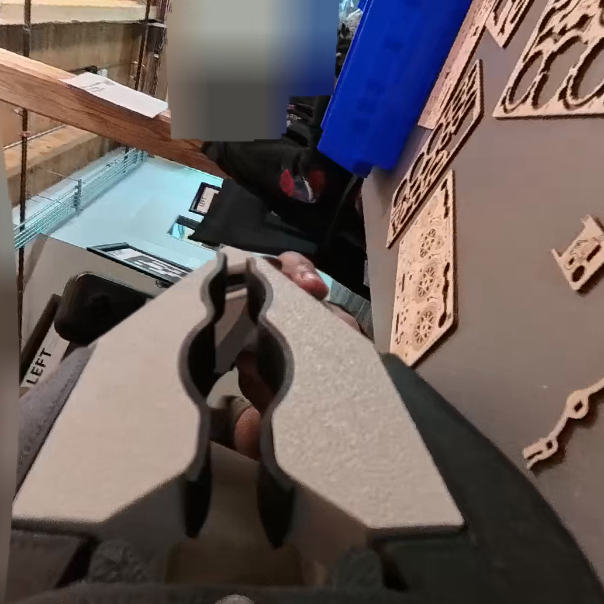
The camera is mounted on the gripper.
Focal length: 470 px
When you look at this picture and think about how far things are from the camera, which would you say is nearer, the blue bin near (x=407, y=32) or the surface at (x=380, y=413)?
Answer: surface at (x=380, y=413)
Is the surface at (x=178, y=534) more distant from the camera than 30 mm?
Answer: yes
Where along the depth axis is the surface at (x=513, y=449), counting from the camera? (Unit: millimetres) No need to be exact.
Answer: 210
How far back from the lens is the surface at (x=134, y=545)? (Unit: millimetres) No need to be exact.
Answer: 64
